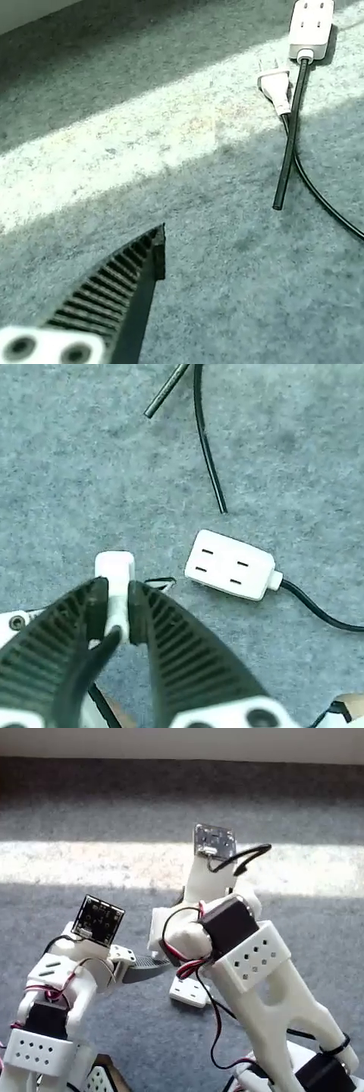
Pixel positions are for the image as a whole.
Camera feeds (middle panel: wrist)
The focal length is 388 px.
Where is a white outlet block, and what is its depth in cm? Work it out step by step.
Location: (231, 566)
Opposite edges: (191, 552), (279, 583)
Size in the image = √((279 − 191)² + (583 − 552)²) = 93 px
True size ≈ 5.6 cm
Depth = focal length × true size / size in the image = 388 × 5.6 / 93 = 23.4 cm
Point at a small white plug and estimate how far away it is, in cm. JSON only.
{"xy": [114, 566], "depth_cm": 15.3}
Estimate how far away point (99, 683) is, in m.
0.28
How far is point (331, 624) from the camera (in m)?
0.24
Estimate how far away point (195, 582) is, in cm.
25.7
